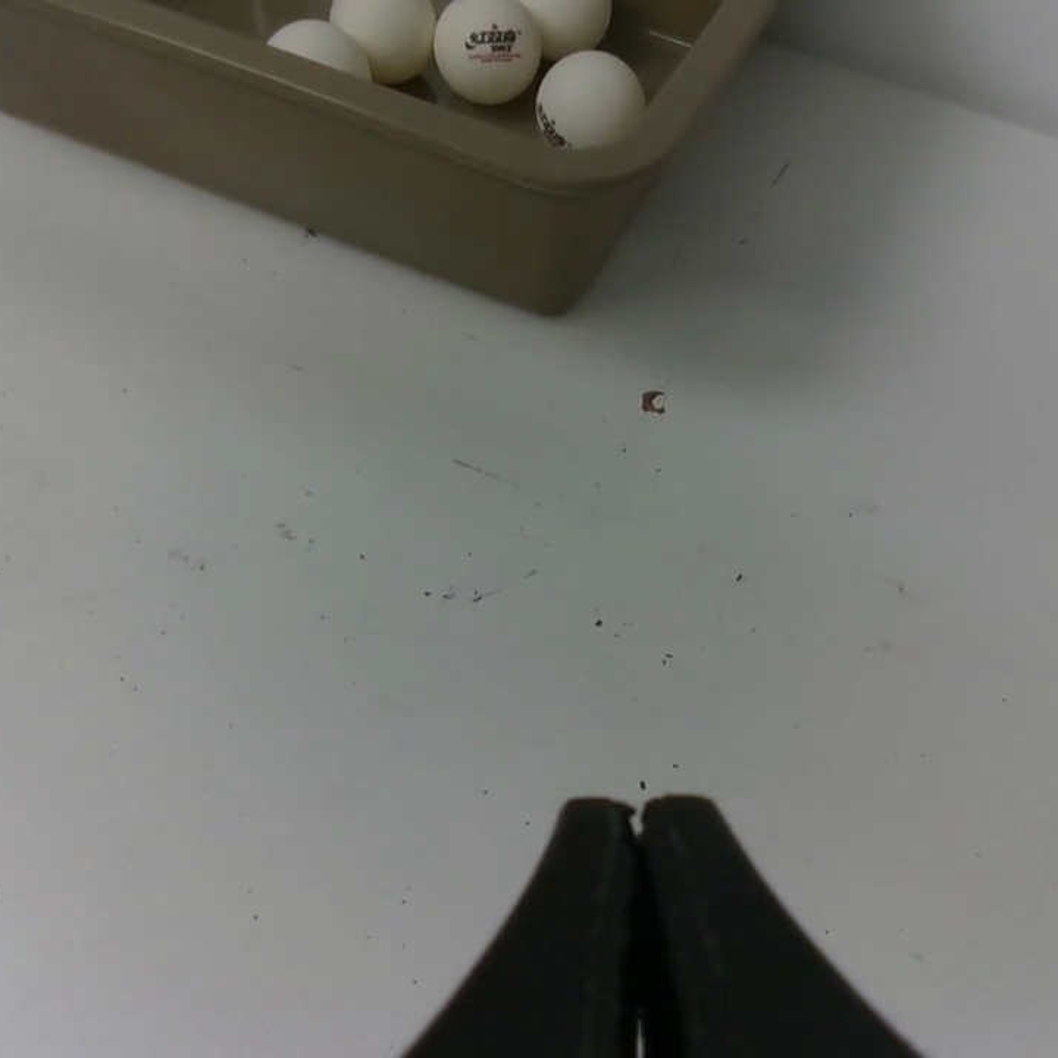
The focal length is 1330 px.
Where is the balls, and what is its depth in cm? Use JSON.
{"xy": [487, 46], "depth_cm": 48.1}
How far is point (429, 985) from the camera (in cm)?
32.9
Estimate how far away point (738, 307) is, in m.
0.468
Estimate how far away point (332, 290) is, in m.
0.457
